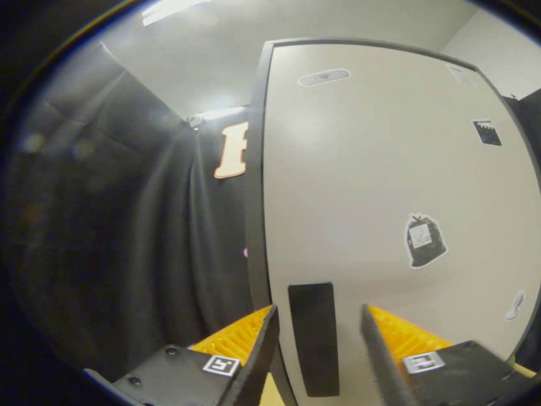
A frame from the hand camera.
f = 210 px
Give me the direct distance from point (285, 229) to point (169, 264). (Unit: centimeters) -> 76.2 cm
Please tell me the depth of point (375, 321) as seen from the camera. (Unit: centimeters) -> 9.0 cm
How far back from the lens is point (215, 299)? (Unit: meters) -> 0.738 m
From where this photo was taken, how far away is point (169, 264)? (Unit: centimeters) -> 74.4 cm
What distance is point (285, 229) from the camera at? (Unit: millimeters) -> 157 mm
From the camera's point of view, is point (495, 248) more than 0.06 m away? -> yes
